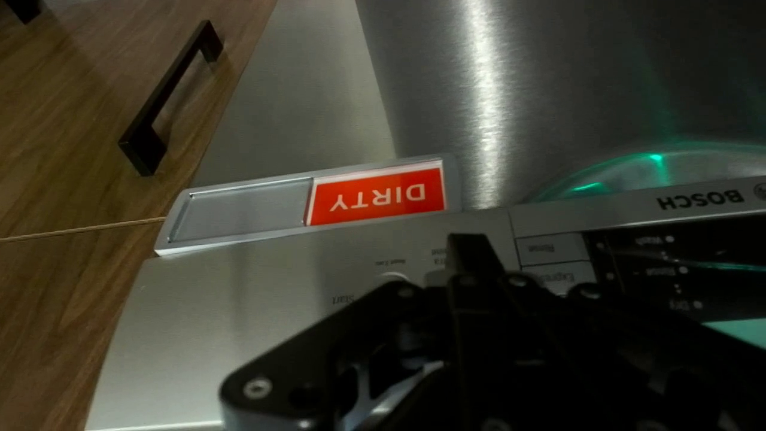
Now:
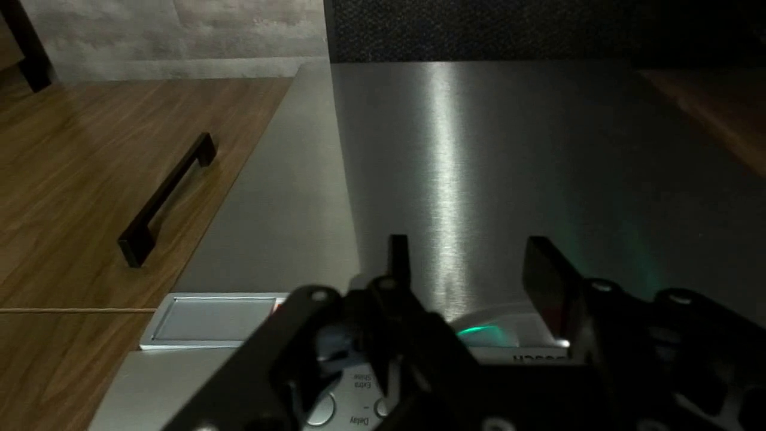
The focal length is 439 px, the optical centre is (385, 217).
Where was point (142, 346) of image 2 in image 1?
[158, 251]
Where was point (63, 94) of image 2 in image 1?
[53, 20]
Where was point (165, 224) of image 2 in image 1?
[175, 126]
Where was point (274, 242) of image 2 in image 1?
[302, 121]
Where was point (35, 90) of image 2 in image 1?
[25, 21]
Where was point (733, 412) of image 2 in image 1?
on the gripper
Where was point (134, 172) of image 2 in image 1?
[135, 81]
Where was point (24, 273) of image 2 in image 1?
[29, 199]
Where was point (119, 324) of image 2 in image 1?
[137, 237]
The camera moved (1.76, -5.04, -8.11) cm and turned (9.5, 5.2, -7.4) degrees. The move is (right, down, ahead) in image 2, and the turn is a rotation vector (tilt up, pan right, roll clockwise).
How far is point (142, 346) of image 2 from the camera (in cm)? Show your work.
In image 1: (158, 251)
Lens distortion: small
Corrected for the turn = (158, 251) rotated by (-9.5, -5.2, 7.4) degrees = (91, 295)
Parallax in x = 91 - 142 = -51 px
Pixels from centre = 91 - 385 = -294 px
Depth = (focal length * move right - pixels from centre * move ahead) / parallax = (439 * 1.76 - (-294) * (-8.11)) / (-51) = (772.64 - 2384.34) / (-51) = -1611.7 / (-51) = 31.6 cm
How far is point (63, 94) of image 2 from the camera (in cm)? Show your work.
In image 1: (53, 20)
Lens distortion: small
Corrected for the turn = (53, 20) rotated by (-9.5, -5.2, 7.4) degrees = (36, 49)
Parallax in y = 49 - 94 = -45 px
Pixels from centre = 49 - 217 = -168 px
Depth = (focal length * move down - pixels from centre * move ahead) / parallax = (439 * (-5.04) - (-168) * (-8.11)) / (-45) = (-2212.56 - 1362.48) / (-45) = -3575.04 / (-45) = 79.4 cm
